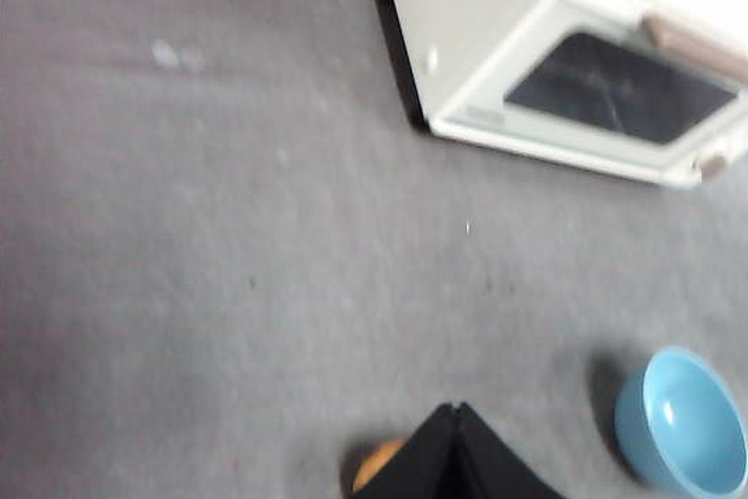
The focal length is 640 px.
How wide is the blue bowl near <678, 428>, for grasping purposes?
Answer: roughly 11.9 cm
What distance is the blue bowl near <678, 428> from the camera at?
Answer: roughly 55.4 cm
